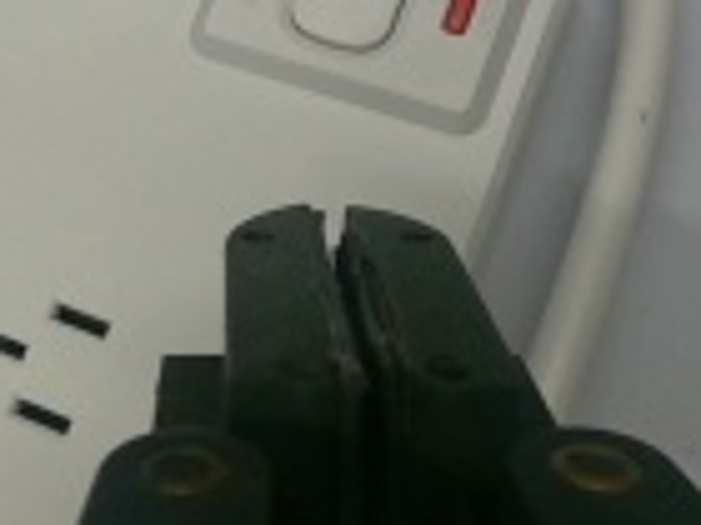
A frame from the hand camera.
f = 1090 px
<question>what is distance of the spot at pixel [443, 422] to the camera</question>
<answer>7.6 centimetres.</answer>
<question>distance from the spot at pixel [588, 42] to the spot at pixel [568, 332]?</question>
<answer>4.3 centimetres.</answer>
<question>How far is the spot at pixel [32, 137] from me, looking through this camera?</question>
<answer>13.5 centimetres.</answer>
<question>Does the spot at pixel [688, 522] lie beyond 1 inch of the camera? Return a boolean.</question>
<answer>True</answer>
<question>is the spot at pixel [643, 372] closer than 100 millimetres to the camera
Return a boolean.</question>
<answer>False</answer>
